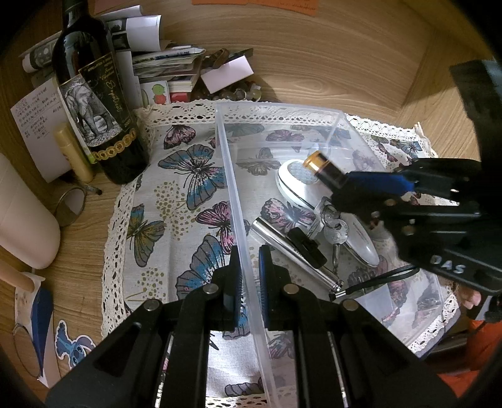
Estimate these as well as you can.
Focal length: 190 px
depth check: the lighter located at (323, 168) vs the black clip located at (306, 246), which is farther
The black clip
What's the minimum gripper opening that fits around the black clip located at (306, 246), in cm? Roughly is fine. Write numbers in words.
Two centimetres
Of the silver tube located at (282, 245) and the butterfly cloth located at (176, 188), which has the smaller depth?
The silver tube
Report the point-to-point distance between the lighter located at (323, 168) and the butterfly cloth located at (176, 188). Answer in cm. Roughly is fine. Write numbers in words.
Sixteen centimetres
